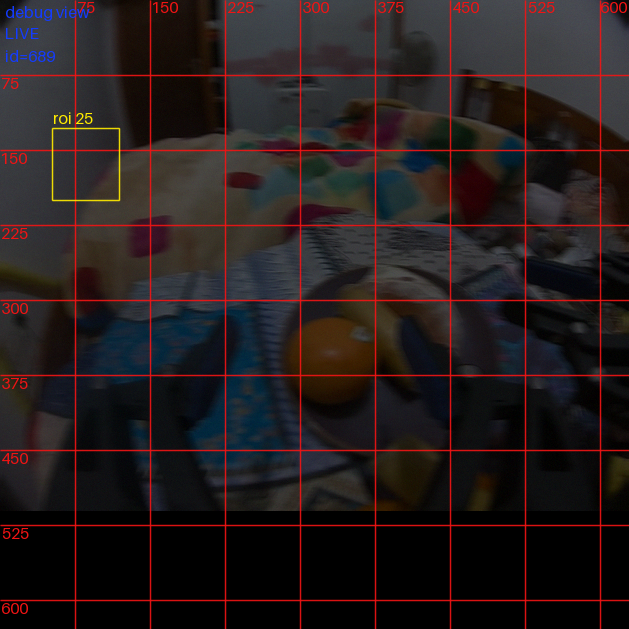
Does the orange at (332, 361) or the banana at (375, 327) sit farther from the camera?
the banana
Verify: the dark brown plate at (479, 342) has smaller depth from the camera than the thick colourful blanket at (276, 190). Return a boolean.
true
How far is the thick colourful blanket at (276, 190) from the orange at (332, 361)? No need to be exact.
0.36m
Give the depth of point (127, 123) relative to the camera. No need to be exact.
1.78m
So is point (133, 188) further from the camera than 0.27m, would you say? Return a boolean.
true
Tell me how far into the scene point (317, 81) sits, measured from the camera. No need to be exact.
1.66m
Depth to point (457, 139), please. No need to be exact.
0.56m
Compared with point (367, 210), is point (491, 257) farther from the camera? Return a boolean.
false
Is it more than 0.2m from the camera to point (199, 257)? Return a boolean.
true
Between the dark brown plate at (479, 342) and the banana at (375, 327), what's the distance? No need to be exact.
0.11m
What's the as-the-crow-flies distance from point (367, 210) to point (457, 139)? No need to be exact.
0.36m
